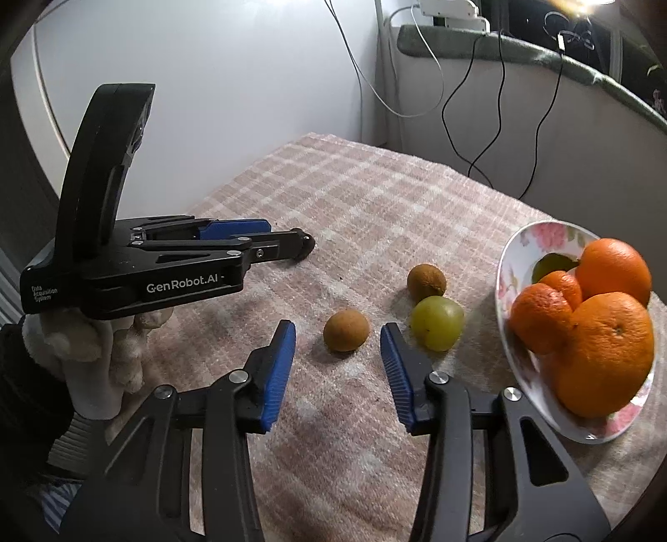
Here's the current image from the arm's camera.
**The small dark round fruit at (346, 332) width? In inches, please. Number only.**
1.1

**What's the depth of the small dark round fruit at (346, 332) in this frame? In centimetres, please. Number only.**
14.7

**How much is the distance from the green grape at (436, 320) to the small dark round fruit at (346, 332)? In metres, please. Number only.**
0.053

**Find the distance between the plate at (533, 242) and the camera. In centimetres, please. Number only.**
15.6

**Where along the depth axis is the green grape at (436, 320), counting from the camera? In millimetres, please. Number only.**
136

